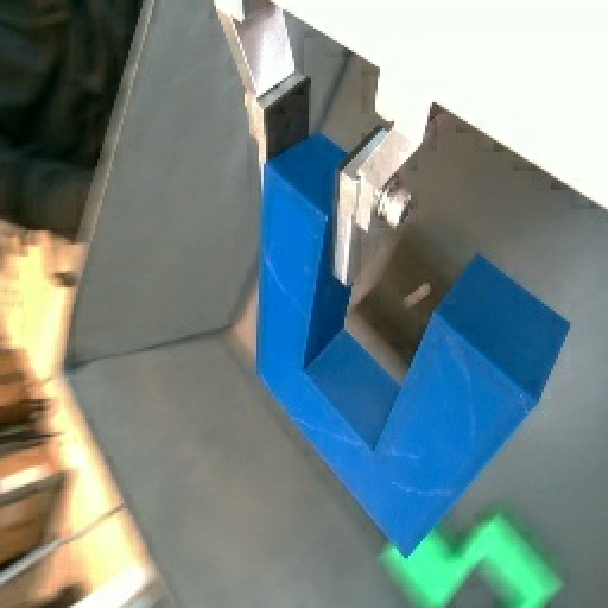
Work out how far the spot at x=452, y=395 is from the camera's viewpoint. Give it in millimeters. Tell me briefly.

Close to 116 millimeters.

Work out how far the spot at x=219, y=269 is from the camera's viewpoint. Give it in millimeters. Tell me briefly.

Close to 504 millimeters.

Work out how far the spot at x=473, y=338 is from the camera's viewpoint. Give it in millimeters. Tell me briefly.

Close to 107 millimeters.

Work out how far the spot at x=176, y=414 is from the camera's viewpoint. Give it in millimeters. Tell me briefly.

Close to 493 millimeters.

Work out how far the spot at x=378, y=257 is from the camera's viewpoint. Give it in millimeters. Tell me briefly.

Close to 421 millimeters.

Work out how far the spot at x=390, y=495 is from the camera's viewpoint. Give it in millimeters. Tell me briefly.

Close to 153 millimeters.

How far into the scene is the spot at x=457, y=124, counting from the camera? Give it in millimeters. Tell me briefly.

It's 375 millimeters away.

